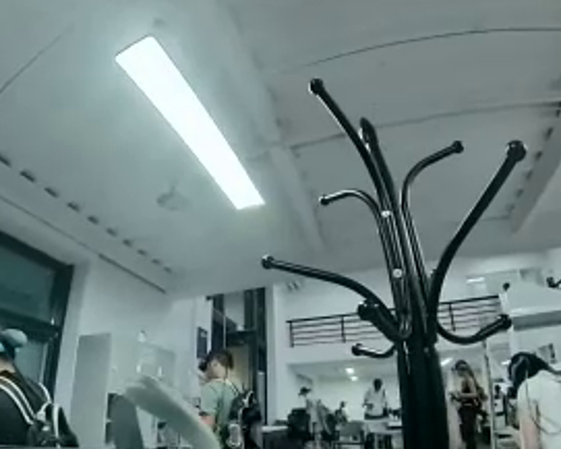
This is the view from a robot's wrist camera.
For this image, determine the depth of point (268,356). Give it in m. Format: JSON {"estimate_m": 4.608}
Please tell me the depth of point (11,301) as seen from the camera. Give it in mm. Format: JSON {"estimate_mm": 1936}
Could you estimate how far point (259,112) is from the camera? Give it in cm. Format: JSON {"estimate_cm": 169.4}
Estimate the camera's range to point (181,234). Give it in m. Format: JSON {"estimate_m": 2.893}
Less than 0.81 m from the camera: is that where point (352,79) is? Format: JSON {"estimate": false}
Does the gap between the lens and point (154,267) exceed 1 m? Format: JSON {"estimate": true}
